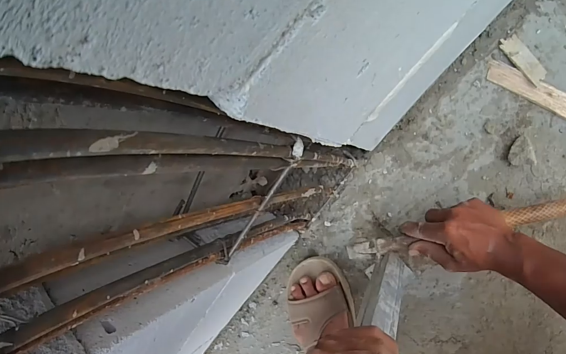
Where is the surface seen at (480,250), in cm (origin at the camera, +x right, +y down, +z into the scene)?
(23.0, 8.0, 34.4)

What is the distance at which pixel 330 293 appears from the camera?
0.51 meters

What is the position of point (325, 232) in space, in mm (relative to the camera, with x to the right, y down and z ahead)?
(68, 90, 545)

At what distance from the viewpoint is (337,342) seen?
9.73 inches

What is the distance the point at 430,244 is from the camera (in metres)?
0.40

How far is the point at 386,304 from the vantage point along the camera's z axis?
0.34 metres

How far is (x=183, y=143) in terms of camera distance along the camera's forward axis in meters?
0.14

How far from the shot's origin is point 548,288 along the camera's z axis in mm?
265

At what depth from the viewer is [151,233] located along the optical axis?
0.17 m

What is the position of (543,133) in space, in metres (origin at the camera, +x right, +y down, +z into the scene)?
(0.381, -0.084, 0.402)

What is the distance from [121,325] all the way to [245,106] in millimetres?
187

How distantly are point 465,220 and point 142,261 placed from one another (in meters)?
0.35

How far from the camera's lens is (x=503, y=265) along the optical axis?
0.32 meters

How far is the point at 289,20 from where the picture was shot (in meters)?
0.11
